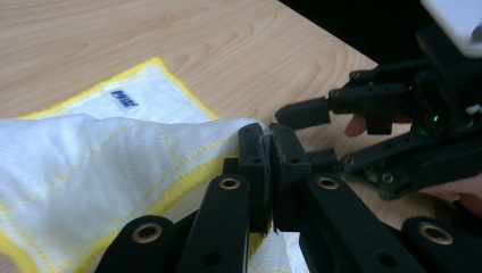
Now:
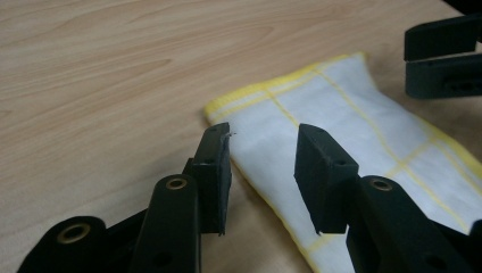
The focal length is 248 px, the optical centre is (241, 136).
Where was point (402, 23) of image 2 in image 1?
[234, 24]
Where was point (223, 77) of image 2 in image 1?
[14, 99]
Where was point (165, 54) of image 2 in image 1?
out of view
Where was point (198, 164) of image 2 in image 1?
on the gripper
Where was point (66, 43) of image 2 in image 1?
out of view
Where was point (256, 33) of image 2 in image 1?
[66, 51]
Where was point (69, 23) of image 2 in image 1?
out of view
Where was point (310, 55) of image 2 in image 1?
[124, 64]
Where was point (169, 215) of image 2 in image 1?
on the gripper
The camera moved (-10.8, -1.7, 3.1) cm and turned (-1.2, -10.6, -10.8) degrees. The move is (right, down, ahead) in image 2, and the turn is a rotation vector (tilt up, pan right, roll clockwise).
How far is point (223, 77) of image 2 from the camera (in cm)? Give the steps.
Same point in image 1: (14, 99)
Lens distortion: small
With the camera's turn undone = (14, 99) rotated by (1.2, 10.6, 10.8) degrees = (95, 66)
Shift in x = 95 - 223 = -128 px
Pixels from centre = 95 - 241 = -146 px
Depth = (focal length × move right - pixels from centre × move ahead) / shift = (248 × (-10.8) - (-146) × 3.1) / (-128) = (-2678.4 - (-452.6)) / (-128) = -2225.8 / (-128) = 17.4 cm
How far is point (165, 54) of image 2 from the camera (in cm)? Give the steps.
Same point in image 1: out of view, so can't triangulate
Depth by eye ≈ 17.2 cm
